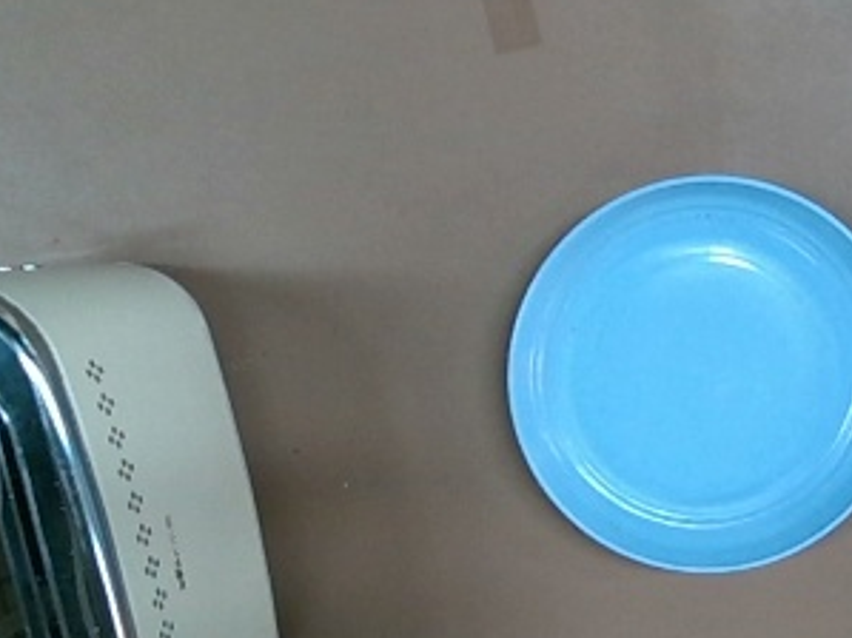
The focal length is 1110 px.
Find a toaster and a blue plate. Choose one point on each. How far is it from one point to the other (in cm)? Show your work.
Toaster: pixel (24, 428), depth ≈ 38.8 cm
Blue plate: pixel (708, 351), depth ≈ 56.0 cm
Difference across the image ≈ 26.1 cm
Depth difference = 56.0 - 38.8 = 17.2 cm
Straight-line distance = √(difference across the image² + depth difference²) = √(26.1² + 17.2²) = 31.3 cm
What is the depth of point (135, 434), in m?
0.44
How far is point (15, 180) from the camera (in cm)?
55.3
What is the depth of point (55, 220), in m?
0.56
